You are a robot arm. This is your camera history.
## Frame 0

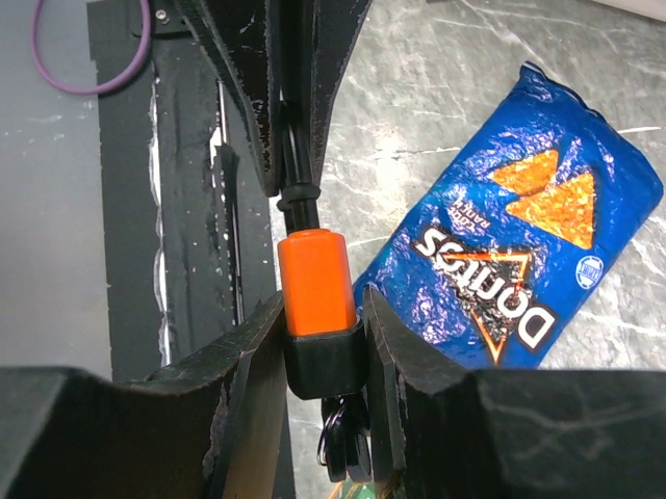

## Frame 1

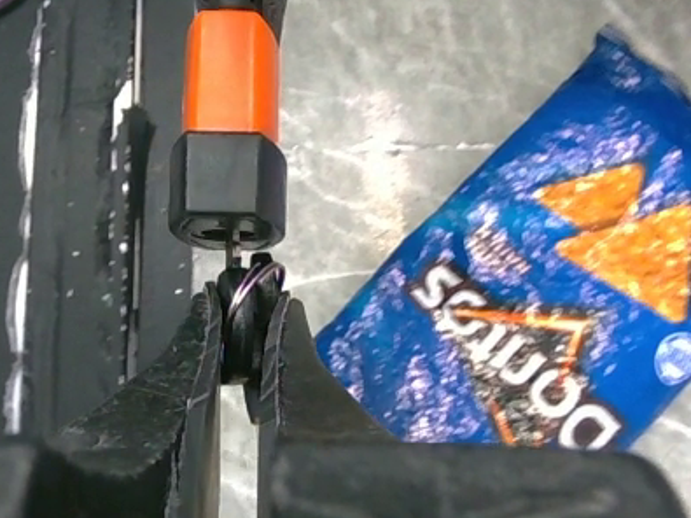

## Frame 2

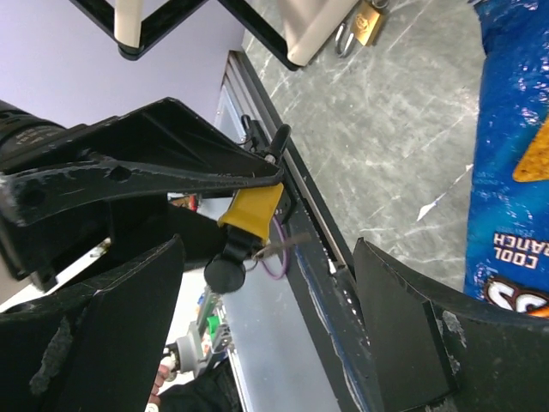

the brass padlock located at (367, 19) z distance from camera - 13.0 inches.
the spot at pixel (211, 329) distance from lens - 36.8 inches.
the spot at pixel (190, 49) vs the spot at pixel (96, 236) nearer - The spot at pixel (96, 236).
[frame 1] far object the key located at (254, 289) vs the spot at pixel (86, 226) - The spot at pixel (86, 226).
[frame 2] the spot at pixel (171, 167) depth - 6.2 inches.
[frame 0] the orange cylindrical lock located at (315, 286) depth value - 4.2 inches.
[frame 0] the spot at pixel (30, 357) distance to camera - 14.5 inches.
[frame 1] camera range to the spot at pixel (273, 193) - 5.1 inches.
